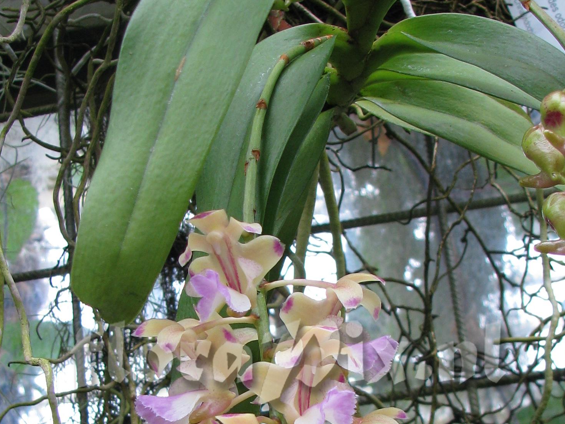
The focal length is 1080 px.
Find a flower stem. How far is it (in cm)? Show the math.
Position in the image: (261, 124)
Edges: (243, 220), (303, 40)
Size in the image = √((303 − 243)² + (220 − 40)²) = 190 px
Actual size ≈ 8.8 cm
Distance from the camera = focal length × actual size ÷ size in the image = 1080 × 8.8 ÷ 190 = 50.0 cm
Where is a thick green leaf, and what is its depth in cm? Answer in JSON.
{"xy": [176, 104], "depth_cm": 46.2}
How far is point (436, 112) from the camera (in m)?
0.62
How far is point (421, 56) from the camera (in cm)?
62.0
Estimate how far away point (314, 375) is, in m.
0.42
